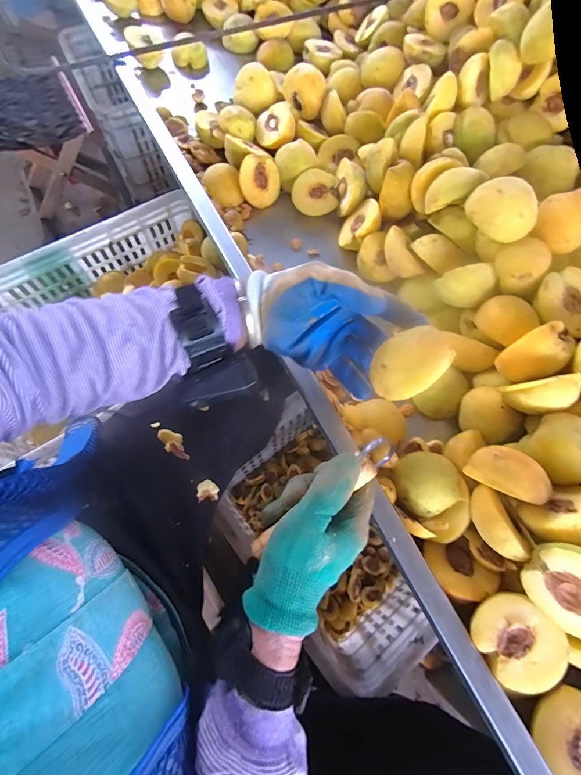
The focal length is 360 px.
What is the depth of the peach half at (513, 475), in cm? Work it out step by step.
Edges: (471, 455), (552, 493)
True span ≈ 7.8 cm
Span in pixels = sqrt((552 - 471)^2 + (493 - 455)^2) = 89 px
Depth = focal length * true span / span in pixels = 360 * 7.8 / 89 = 31.6 cm
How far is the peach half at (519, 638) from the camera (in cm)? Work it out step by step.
Edges: (493, 596), (552, 689)
True span ≈ 9.0 cm
Span in pixels = sqrt((552 - 493)^2 + (689 - 596)^2) = 110 px
Depth = focal length * true span / span in pixels = 360 * 9.0 / 110 = 29.5 cm
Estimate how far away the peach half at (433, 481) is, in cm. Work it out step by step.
Edges: (394, 483), (465, 483)
True span ≈ 6.7 cm
Span in pixels = 465 - 394 = 71 px
Depth = focal length * true span / span in pixels = 360 * 6.7 / 71 = 34.0 cm
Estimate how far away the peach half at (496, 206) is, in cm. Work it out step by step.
Edges: (463, 209), (538, 209)
True span ≈ 7.6 cm
Span in pixels = 538 - 463 = 75 px
Depth = focal length * true span / span in pixels = 360 * 7.6 / 75 = 36.5 cm
